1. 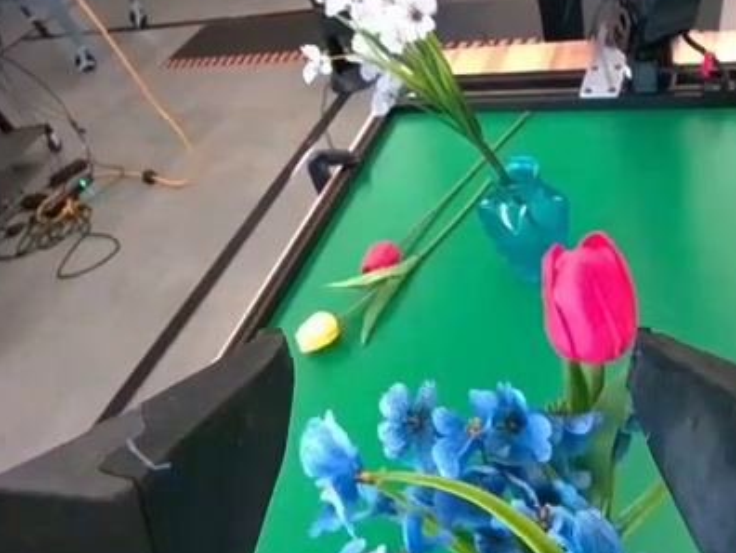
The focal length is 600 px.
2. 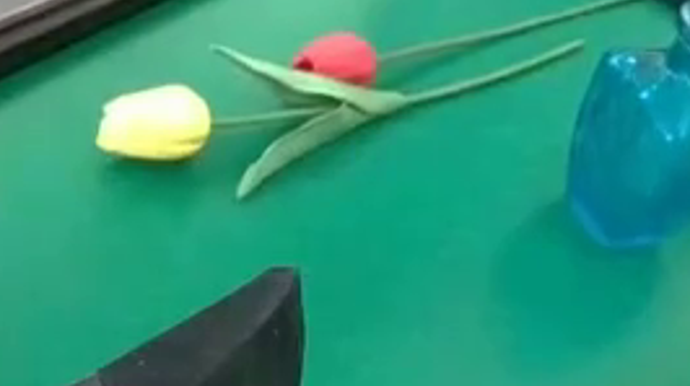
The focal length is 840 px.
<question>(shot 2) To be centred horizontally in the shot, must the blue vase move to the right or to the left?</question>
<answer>left</answer>
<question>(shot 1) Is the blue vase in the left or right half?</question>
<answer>right</answer>
